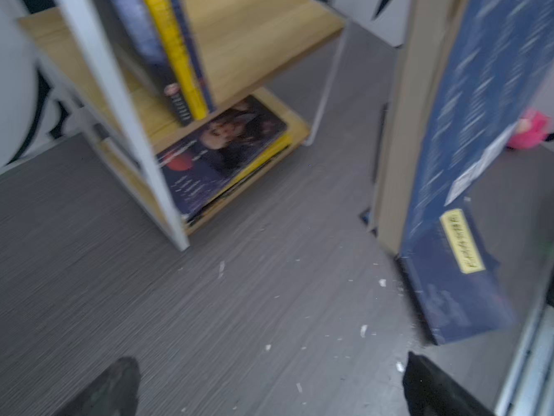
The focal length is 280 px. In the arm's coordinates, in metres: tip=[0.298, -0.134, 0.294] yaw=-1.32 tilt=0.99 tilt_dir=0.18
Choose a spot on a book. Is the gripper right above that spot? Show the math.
Book: at (208, 157)
Spot straight below the gripper: (243, 383)
Error right in the image ≈ -0.059 m
Error up in the image ≈ 0.248 m
Image right, in the arm's axes = (cos(yaw), sin(yaw)) = (cos(-1.32), sin(-1.32)) = (0.248, -0.969)
Image up, in the arm's axes = (-sin(yaw), cos(yaw)) = (0.969, 0.248)
Move = error right * image right + error up * image up = -0.059 * (0.248, -0.969) + 0.248 * (0.969, 0.248) = (0.226, 0.119) m
Goal = tip + move = (0.298, -0.134) + (0.226, 0.119) = (0.524, -0.015) m
Length of the move = sqrt(0.226^2 + 0.119^2) = 0.255 m
Lined up (within 0.02 m)? 0.255 >= 0.02, so no
